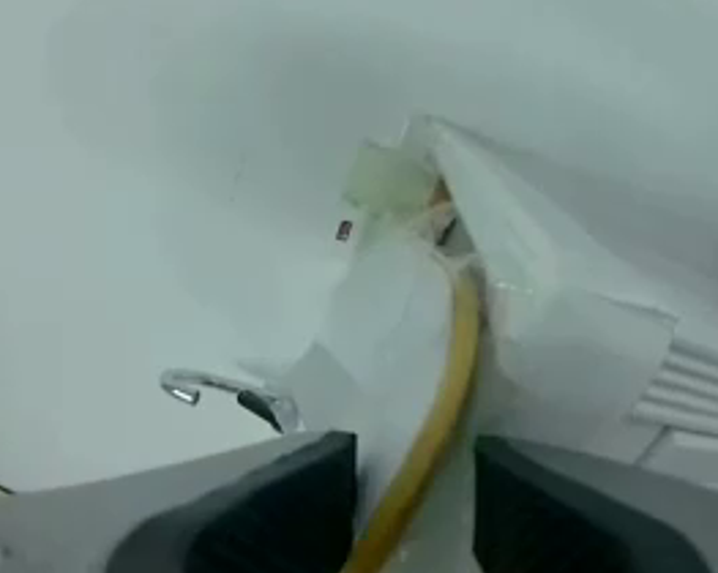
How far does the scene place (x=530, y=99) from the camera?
50.0 cm

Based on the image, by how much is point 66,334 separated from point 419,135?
0.779 m

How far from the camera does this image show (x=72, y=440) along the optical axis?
93.2cm

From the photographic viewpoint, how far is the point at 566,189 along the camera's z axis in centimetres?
55.5

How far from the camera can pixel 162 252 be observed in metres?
0.662

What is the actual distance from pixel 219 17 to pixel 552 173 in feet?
1.728

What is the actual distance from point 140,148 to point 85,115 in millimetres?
112

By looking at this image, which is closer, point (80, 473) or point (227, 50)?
point (227, 50)

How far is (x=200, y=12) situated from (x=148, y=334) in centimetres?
55.3

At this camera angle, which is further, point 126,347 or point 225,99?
point 126,347

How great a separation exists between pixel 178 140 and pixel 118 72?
0.142 metres

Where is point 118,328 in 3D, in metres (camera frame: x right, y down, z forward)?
(-0.454, 0.087, 0.747)

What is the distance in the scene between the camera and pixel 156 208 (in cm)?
62.7

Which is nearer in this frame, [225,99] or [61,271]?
[225,99]

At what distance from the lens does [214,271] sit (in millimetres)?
669

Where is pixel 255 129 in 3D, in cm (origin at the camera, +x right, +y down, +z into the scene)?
(-15.2, -21.9, 55.8)

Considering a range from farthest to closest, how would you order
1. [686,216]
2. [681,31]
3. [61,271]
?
1. [61,271]
2. [686,216]
3. [681,31]

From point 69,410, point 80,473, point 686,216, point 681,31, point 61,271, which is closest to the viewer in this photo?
point 681,31

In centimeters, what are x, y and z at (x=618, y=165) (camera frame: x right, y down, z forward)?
(39.1, -17.8, 52.9)

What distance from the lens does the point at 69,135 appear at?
1.910 ft

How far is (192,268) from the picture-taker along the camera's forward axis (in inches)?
26.41

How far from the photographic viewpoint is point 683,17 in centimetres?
41.1

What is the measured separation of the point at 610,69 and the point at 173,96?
0.635 m
